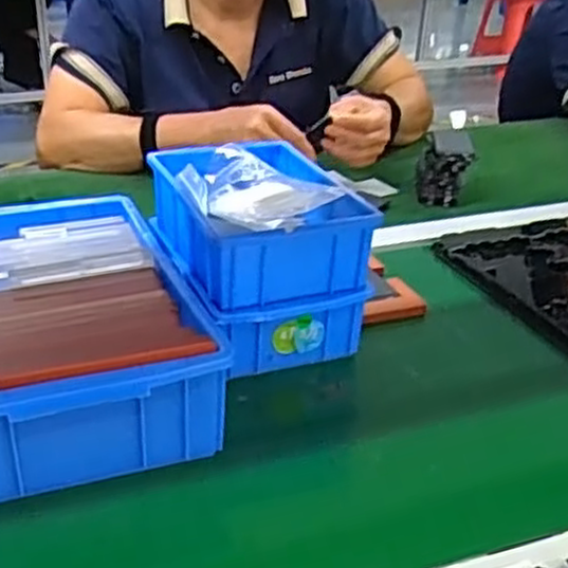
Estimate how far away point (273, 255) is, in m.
0.627
